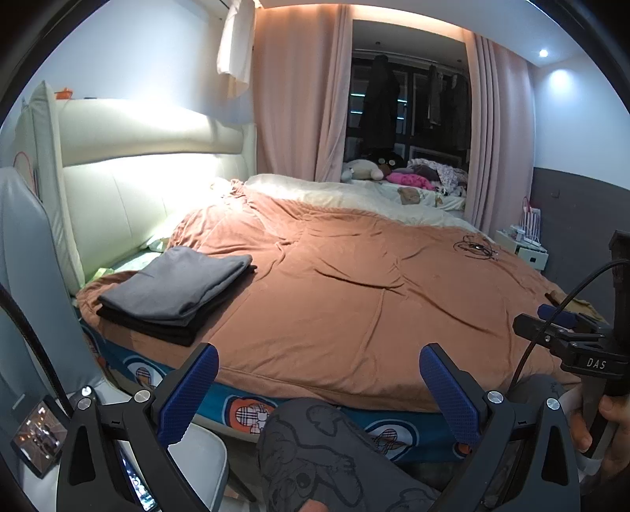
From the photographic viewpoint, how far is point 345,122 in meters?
1.566

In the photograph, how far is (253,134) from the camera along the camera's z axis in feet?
5.366

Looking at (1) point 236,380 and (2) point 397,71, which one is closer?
(1) point 236,380

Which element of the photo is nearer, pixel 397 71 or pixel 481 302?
pixel 481 302

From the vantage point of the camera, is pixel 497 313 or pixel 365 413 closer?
pixel 365 413

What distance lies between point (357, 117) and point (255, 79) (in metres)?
1.109

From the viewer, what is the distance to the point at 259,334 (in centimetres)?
42.4

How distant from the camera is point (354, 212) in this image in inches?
48.67

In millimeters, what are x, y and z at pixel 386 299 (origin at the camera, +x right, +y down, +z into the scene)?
(178, 67, 585)

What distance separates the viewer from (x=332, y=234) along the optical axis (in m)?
1.097

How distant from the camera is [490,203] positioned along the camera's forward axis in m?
1.577

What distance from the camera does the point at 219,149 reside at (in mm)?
1324

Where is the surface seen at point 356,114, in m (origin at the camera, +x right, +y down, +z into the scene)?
(0.421, -1.610, 2.059)

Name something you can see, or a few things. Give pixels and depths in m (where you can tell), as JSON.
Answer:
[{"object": "small white nightstand", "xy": [520, 248], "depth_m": 1.354}, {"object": "padded headboard", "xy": [130, 189], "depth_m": 0.659}, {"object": "black cable", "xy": [475, 248]}, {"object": "orange blanket", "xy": [354, 299], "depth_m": 0.574}]

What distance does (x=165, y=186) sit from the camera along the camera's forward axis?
0.848 m

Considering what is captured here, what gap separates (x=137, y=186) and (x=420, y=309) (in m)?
1.029

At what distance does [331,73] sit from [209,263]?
1684 mm

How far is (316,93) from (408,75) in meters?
1.470
